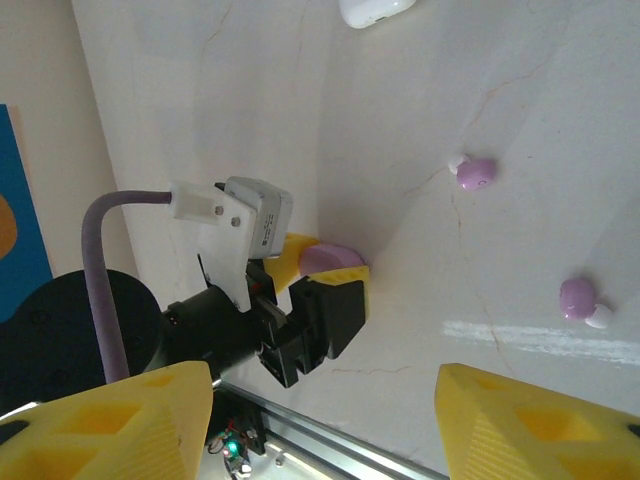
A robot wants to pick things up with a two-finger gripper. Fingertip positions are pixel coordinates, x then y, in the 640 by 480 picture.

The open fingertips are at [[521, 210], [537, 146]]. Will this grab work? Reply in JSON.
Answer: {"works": false, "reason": "misses"}

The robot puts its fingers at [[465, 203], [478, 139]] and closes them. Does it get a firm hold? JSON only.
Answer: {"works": true}

